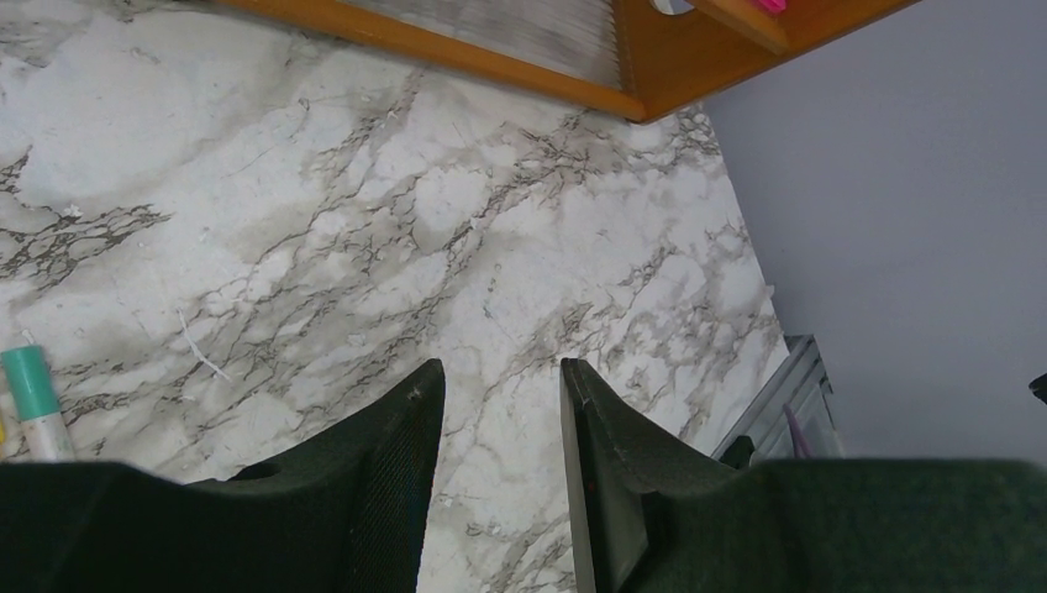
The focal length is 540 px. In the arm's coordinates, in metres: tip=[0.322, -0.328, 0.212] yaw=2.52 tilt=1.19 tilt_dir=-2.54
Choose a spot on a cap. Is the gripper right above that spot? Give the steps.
Cap: pixel (37, 382)
Going straight down, the gripper lands at: (286, 386)
Gap right in the image ~ -0.103 m
Gap up in the image ~ 0.000 m
Image right, in the arm's axes = (cos(yaw), sin(yaw)) = (cos(2.52), sin(2.52)) = (-0.813, 0.582)
Image up, in the arm's axes = (-sin(yaw), cos(yaw)) = (-0.582, -0.813)
Move = gap right * image right + gap up * image up = -0.103 * (-0.813, 0.582) + 0.000 * (-0.582, -0.813) = (0.084, -0.060) m
Target = tip + move = (0.322, -0.328) + (0.084, -0.060) = (0.406, -0.388) m
Distance to move = sqrt(0.084**2 + (-0.060)**2) = 0.103 m
Lined up (within 0.02 m)? 0.103 >= 0.02, so no
